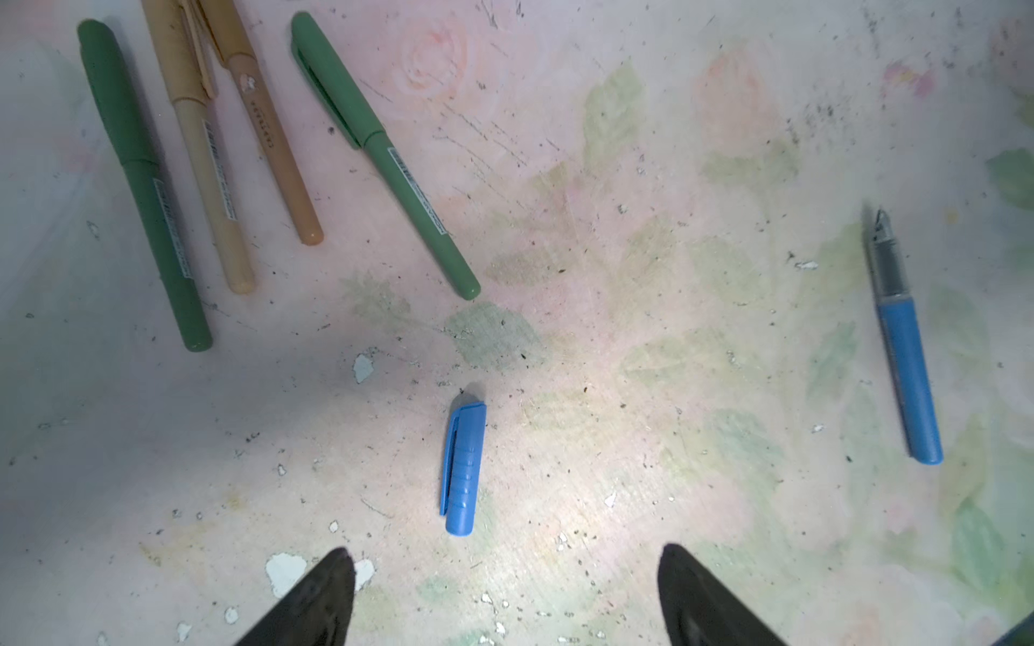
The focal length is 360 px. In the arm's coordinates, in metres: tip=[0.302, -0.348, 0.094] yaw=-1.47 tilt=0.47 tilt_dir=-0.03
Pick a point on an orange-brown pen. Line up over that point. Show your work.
Orange-brown pen: pixel (269, 128)
Where the gripper would land: (488, 462)
Gap right in the image ≈ -0.099 m
Gap up in the image ≈ 0.145 m
Image right, in the arm's axes = (cos(yaw), sin(yaw)) = (cos(-1.47), sin(-1.47)) = (0.101, -0.995)
Image up, in the arm's axes = (-sin(yaw), cos(yaw)) = (0.995, 0.101)
Move = gap right × image right + gap up × image up = -0.099 × (0.101, -0.995) + 0.145 × (0.995, 0.101) = (0.134, 0.113) m
Goal = tip + move = (0.302, -0.348) + (0.134, 0.113) = (0.436, -0.235) m
Length of the move = √(0.134² + 0.113²) = 0.175 m
Lined up already (within 0.02 m)? 0.175 ≥ 0.02, so no
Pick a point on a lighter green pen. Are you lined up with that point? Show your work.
Lighter green pen: pixel (385, 154)
Where the gripper would land: (488, 462)
Gap right in the image ≈ -0.048 m
Gap up in the image ≈ 0.135 m
Image right, in the arm's axes = (cos(yaw), sin(yaw)) = (cos(-1.47), sin(-1.47)) = (0.101, -0.995)
Image up, in the arm's axes = (-sin(yaw), cos(yaw)) = (0.995, 0.101)
Move = gap right × image right + gap up × image up = -0.048 × (0.101, -0.995) + 0.135 × (0.995, 0.101) = (0.129, 0.061) m
Goal = tip + move = (0.302, -0.348) + (0.129, 0.061) = (0.431, -0.287) m
Length of the move = √(0.129² + 0.061²) = 0.143 m
Lined up (within 0.02 m)? 0.143 ≥ 0.02, so no
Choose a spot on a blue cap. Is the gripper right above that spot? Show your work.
Blue cap: pixel (463, 467)
Where the gripper would land: (488, 462)
Gap right in the image ≈ -0.012 m
Gap up in the image ≈ 0.001 m
Image right, in the arm's axes = (cos(yaw), sin(yaw)) = (cos(-1.47), sin(-1.47)) = (0.101, -0.995)
Image up, in the arm's axes = (-sin(yaw), cos(yaw)) = (0.995, 0.101)
Move = gap right × image right + gap up × image up = -0.012 × (0.101, -0.995) + 0.001 × (0.995, 0.101) = (0.000, 0.012) m
Goal = tip + move = (0.302, -0.348) + (0.000, 0.012) = (0.302, -0.336) m
Length of the move = √(0.000² + 0.012²) = 0.012 m
Lined up (within 0.02 m)? 0.012 < 0.02, so yes
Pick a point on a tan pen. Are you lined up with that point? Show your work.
Tan pen: pixel (207, 145)
Where the gripper would land: (488, 462)
Gap right in the image ≈ -0.127 m
Gap up in the image ≈ 0.138 m
Image right, in the arm's axes = (cos(yaw), sin(yaw)) = (cos(-1.47), sin(-1.47)) = (0.101, -0.995)
Image up, in the arm's axes = (-sin(yaw), cos(yaw)) = (0.995, 0.101)
Move = gap right × image right + gap up × image up = -0.127 × (0.101, -0.995) + 0.138 × (0.995, 0.101) = (0.124, 0.140) m
Goal = tip + move = (0.302, -0.348) + (0.124, 0.140) = (0.426, -0.208) m
Length of the move = √(0.124² + 0.140²) = 0.187 m
Lined up (within 0.02 m)? 0.187 ≥ 0.02, so no
